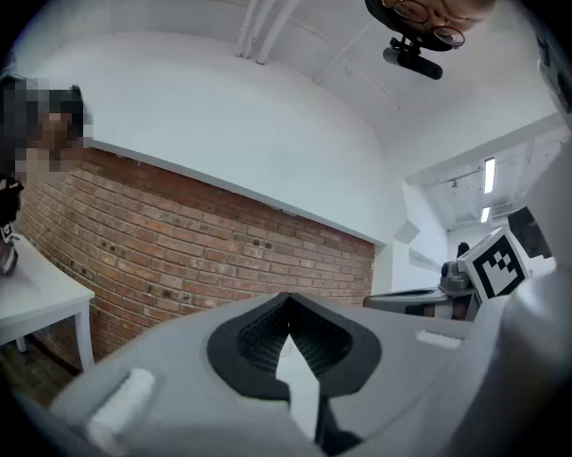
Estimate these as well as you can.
- What's the front-to-back distance from pixel [234, 323] to pixel [245, 187], relative to the camera? No need to be exact.
- Approximately 57 cm.
- Which one is farther, camera-wise: the brick wall located at [199, 245] or pixel [340, 238]?
- Pixel [340, 238].
- what is distance between pixel [234, 323] and the brick wall located at [199, 245]
No need to be exact.
- Approximately 68 cm.
- If you stretched a string from pixel [195, 182] straight to pixel [376, 235], how long would it be? No need to be exact.
- Approximately 131 cm.
- How much distance separates the camera from pixel [379, 283]? No need to be exact.
- Approximately 109 cm.
- Q: distance between pixel [379, 283] and pixel [340, 238]? No need to be exact.
- Approximately 58 cm.
